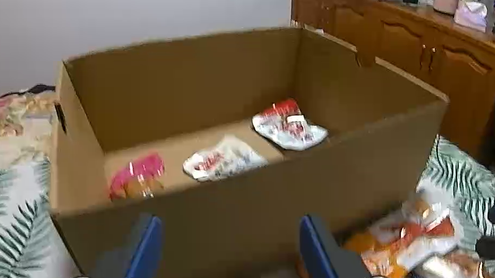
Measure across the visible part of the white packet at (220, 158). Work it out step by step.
True size ≈ 8.2 cm
Edges: (184, 171), (252, 148)
Size in pixels = √((252 − 184)² + (171 − 148)²) = 72 px
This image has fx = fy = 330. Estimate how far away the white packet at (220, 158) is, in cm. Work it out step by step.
Distance = focal length × true size / size in pixels = 330 × 8.2 / 72 = 37.6 cm
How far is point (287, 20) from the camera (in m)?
2.326
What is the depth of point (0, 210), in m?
0.295
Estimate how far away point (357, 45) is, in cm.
176.7
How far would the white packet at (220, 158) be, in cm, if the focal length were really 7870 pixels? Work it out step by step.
Distance = focal length × true size / size in pixels = 7870 × 8.2 / 72 = 896.3 cm
